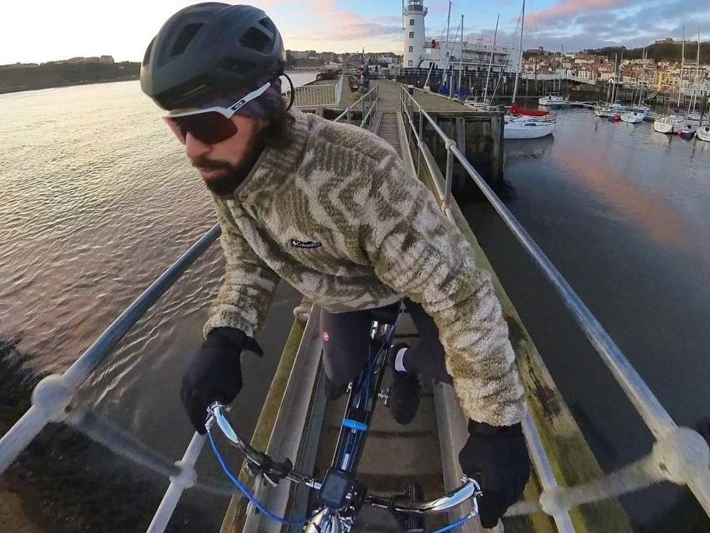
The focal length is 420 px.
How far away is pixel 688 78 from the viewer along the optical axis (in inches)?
2841

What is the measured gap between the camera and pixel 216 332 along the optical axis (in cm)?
169

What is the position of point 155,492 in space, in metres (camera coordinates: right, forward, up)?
(-3.32, 7.40, -3.82)

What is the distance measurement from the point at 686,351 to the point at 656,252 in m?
6.21

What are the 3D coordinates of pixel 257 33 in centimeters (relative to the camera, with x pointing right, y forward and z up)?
(-26, 119, 65)

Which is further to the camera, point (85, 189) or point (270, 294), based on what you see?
point (85, 189)

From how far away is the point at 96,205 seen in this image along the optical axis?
1793cm

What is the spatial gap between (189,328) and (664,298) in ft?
44.5

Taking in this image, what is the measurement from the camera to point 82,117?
46049mm

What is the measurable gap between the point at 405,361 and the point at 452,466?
68 centimetres

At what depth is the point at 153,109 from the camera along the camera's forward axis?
5707cm

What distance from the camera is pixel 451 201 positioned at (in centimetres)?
410

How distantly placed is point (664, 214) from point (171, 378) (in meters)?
21.7

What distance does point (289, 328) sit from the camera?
9.85m

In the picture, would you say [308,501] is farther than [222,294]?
Yes

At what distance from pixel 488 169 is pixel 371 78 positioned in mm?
33422

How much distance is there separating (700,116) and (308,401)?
69479 mm

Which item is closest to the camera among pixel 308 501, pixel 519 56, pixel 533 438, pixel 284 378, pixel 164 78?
pixel 164 78

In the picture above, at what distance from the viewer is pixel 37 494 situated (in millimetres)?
7304

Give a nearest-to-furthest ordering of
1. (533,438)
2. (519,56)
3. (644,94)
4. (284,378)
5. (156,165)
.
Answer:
(533,438) → (284,378) → (156,165) → (519,56) → (644,94)

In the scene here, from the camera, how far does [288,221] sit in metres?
1.27

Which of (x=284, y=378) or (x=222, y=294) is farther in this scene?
(x=284, y=378)

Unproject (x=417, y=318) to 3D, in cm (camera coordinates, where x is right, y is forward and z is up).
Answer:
(27, 177, -23)
